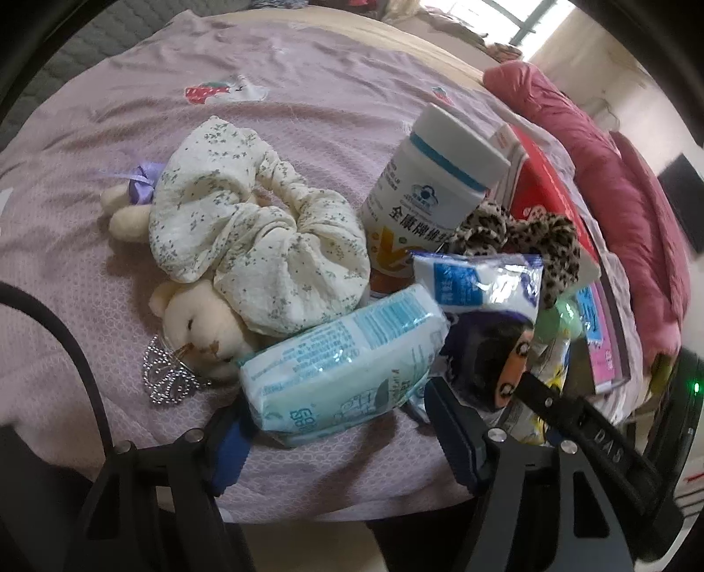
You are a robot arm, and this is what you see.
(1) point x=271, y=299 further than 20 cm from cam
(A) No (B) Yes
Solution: A
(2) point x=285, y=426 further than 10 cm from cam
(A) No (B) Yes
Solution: A
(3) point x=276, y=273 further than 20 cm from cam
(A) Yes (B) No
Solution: B
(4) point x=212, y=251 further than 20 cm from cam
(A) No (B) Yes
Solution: A
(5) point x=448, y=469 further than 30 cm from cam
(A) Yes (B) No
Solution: B
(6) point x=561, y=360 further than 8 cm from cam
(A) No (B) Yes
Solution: B
